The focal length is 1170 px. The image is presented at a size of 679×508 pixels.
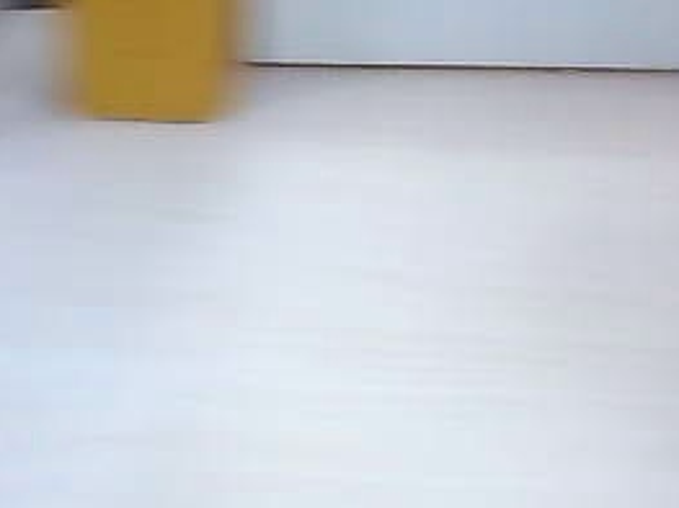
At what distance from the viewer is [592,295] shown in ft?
1.10

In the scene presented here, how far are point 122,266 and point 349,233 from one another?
0.228 ft

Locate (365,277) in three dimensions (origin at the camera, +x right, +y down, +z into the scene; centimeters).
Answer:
(0.7, 0.7, 33.9)

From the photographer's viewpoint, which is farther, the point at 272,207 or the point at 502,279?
the point at 272,207

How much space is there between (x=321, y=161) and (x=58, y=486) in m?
0.16

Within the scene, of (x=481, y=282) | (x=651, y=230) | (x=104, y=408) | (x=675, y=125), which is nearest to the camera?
(x=104, y=408)

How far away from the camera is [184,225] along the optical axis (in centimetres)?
35.8

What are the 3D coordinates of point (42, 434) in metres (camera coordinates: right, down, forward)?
(-0.073, 0.045, 0.283)

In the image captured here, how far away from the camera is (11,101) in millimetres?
416

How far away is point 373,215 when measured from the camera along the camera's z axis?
1.198ft

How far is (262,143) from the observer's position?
39.7cm

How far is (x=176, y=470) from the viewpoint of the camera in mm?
275

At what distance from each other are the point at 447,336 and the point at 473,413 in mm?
30

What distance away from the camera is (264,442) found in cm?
28.5

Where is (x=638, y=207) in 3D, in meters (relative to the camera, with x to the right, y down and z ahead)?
(0.091, -0.014, 0.374)

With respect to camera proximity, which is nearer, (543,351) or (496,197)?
(543,351)

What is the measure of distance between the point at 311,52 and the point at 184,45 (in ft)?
0.21

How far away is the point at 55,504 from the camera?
26.5 cm

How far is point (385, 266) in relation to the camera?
0.34 m

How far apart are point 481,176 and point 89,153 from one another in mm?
130

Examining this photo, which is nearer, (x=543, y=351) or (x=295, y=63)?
(x=543, y=351)

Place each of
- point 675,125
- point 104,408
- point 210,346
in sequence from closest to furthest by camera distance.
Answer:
1. point 104,408
2. point 210,346
3. point 675,125

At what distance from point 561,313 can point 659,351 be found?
2.7 cm
